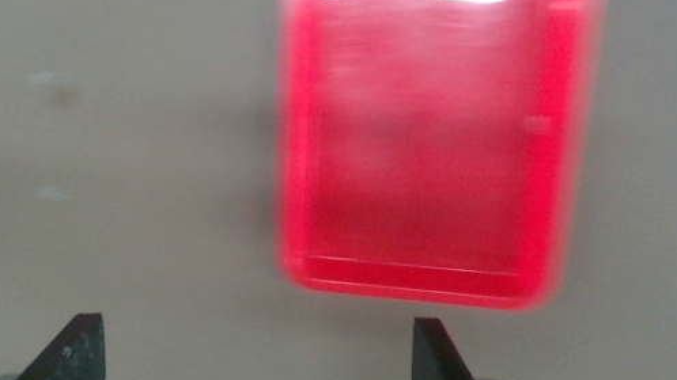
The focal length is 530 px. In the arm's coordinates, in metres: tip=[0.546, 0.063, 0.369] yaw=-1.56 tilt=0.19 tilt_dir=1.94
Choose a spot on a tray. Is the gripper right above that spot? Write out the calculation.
Tray: pixel (439, 121)
Where the gripper would land: (350, 129)
Offset right in the image ≈ 0.087 m
Offset up in the image ≈ 0.010 m
Image right, in the arm's axes = (cos(yaw), sin(yaw)) = (cos(-1.56), sin(-1.56)) = (0.011, -1.000)
Image up, in the arm's axes = (-sin(yaw), cos(yaw)) = (1.000, 0.011)
Move = offset right × image right + offset up × image up = 0.087 × (0.011, -1.000) + 0.010 × (1.000, 0.011) = (0.011, -0.087) m
Goal = tip + move = (0.546, 0.063) + (0.011, -0.087) = (0.557, -0.024) m
Length of the move = √(0.011² + (-0.087)²) = 0.088 m
Lined up (within 0.02 m)? 0.088 ≥ 0.02, so no
